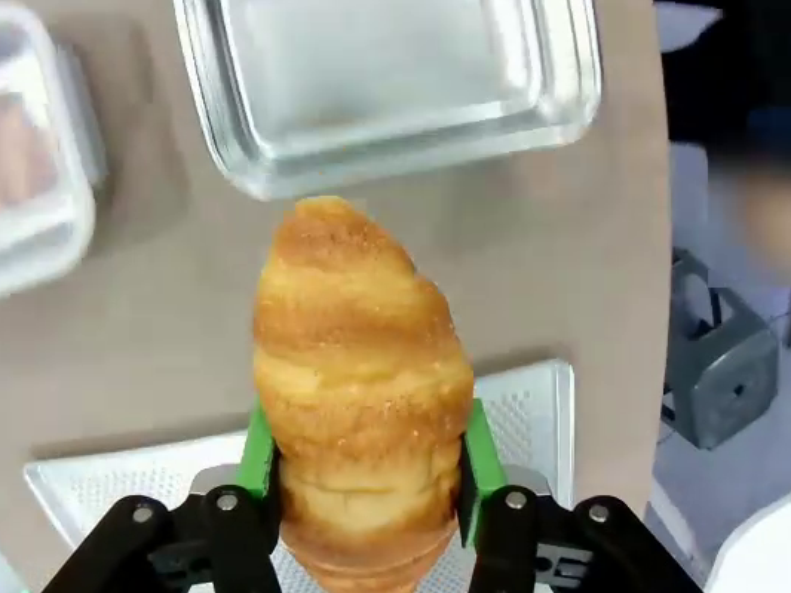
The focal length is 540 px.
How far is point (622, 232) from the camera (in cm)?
31.5
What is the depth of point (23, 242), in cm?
27.4
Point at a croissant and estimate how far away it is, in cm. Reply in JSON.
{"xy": [359, 360], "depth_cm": 11.0}
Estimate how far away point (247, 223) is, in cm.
29.4
